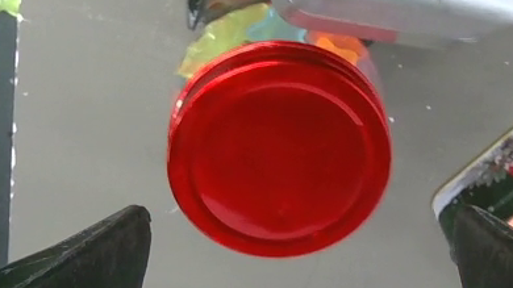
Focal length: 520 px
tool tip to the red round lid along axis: 0.014 m
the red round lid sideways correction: Left by 0.005 m
